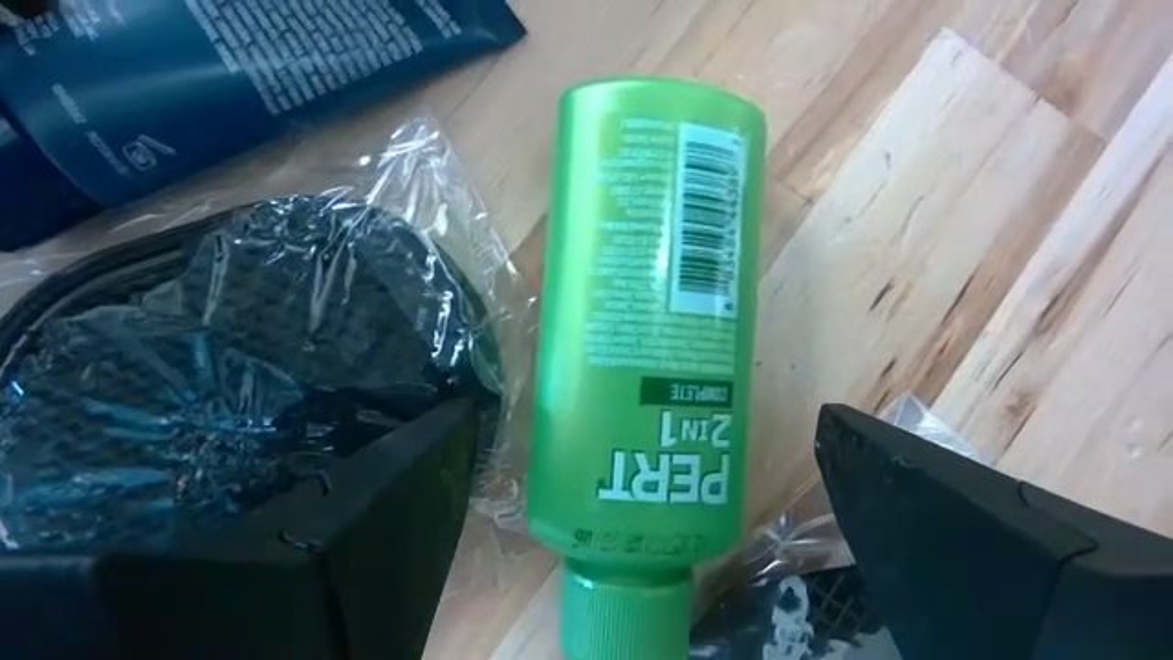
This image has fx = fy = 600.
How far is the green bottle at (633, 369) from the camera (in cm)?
9.7
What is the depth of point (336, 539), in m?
0.06
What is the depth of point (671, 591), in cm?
9.2
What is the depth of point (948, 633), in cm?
7.2
